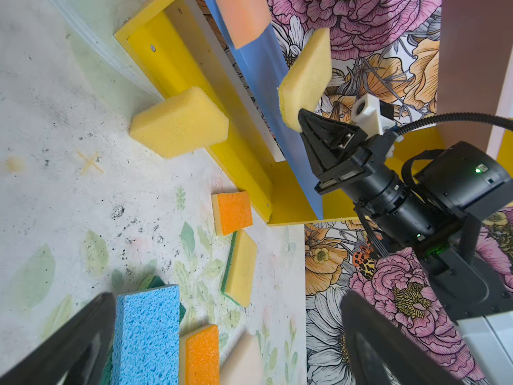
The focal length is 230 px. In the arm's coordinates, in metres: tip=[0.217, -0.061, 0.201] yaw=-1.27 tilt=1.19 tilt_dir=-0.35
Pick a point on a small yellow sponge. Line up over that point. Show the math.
Small yellow sponge: pixel (183, 124)
Spot straight below the gripper: (30, 289)
Error right in the image: about 0.078 m
Error up in the image: about 0.161 m
Image right, in the arm's axes = (cos(yaw), sin(yaw)) = (cos(-1.27), sin(-1.27)) = (0.296, -0.955)
Image up, in the arm's axes = (-sin(yaw), cos(yaw)) = (0.955, 0.296)
Move = error right * image right + error up * image up = 0.078 * (0.296, -0.955) + 0.161 * (0.955, 0.296) = (0.177, -0.027) m
Goal = tip + move = (0.217, -0.061) + (0.177, -0.027) = (0.394, -0.088) m
Distance to move = sqrt(0.177^2 + (-0.027)^2) = 0.179 m
Lined up before the move (within 0.02 m)? 0.179 >= 0.02, so no
